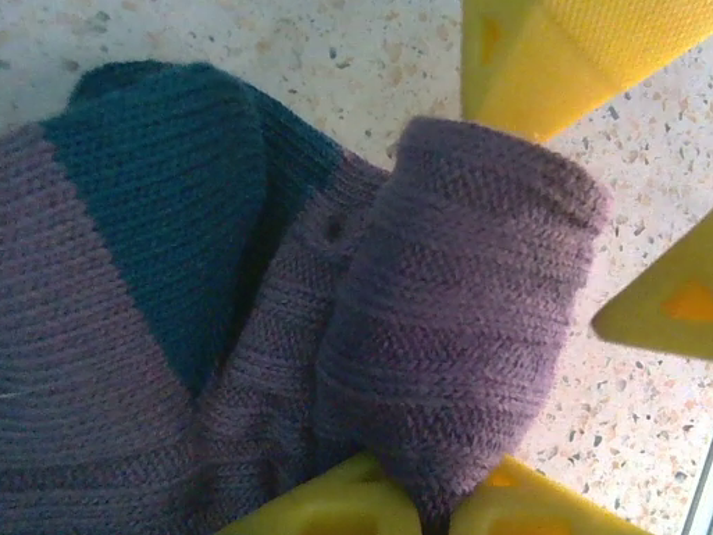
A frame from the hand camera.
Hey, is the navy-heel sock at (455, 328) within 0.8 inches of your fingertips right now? no
